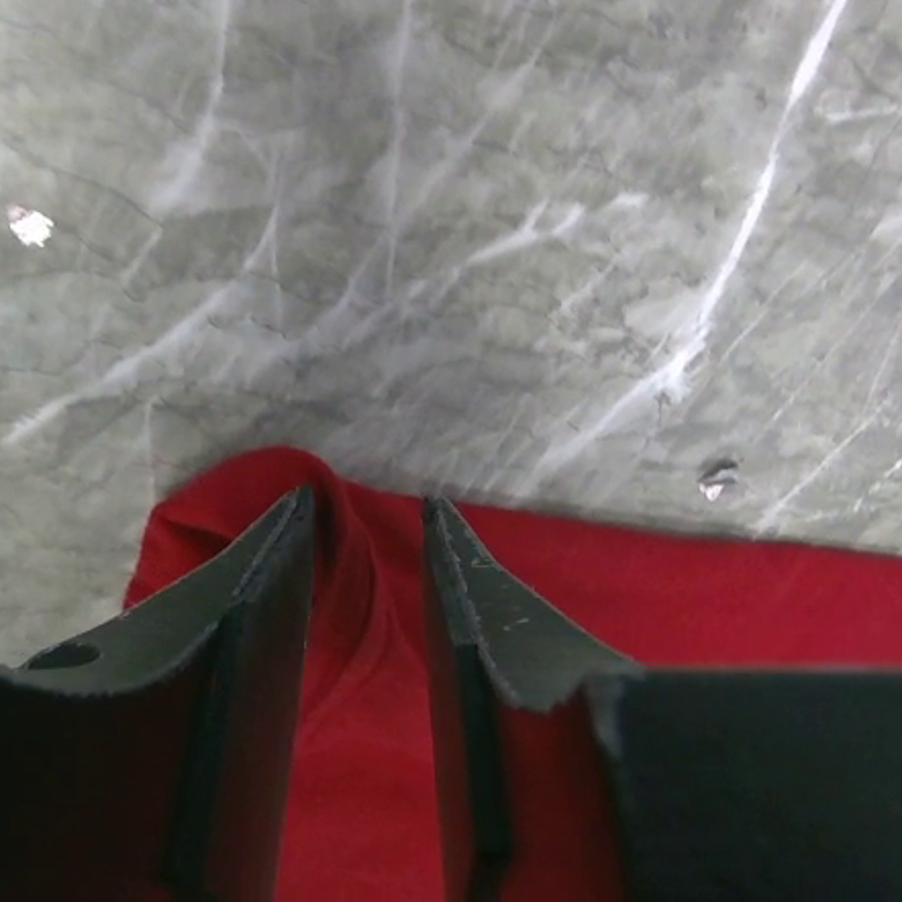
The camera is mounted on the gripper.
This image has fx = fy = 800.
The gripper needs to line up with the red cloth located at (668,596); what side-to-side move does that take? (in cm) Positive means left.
-8.1
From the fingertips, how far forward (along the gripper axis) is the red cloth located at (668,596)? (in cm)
2.3
